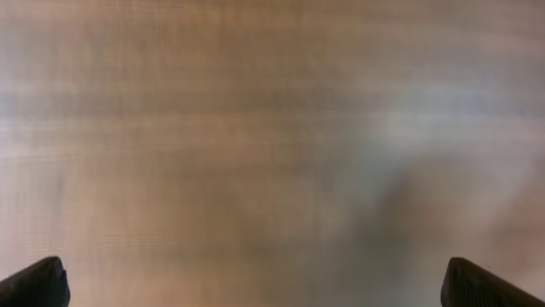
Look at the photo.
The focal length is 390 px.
- nearest pick (pixel column 209, row 70, pixel column 476, row 71): pixel column 209, row 70
- nearest pick (pixel column 431, row 304, pixel column 98, row 66): pixel column 98, row 66
- pixel column 519, row 185 distance to camera: 13 inches
- pixel column 544, row 235 camera distance: 14 inches
